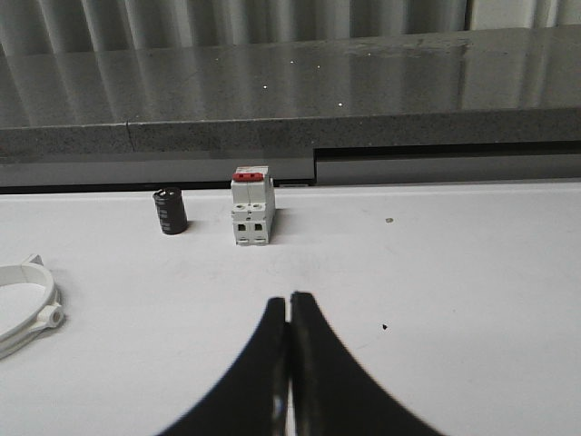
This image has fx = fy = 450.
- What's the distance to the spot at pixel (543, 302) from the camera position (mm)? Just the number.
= 366
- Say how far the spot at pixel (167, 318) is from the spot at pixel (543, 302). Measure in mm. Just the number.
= 311
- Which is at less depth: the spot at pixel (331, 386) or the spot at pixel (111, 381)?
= spot at pixel (331, 386)
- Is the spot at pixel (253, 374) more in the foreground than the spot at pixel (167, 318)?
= Yes.
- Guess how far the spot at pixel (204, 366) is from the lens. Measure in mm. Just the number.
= 333
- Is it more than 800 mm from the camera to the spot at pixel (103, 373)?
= No.
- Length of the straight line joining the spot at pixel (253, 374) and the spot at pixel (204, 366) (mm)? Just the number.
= 277
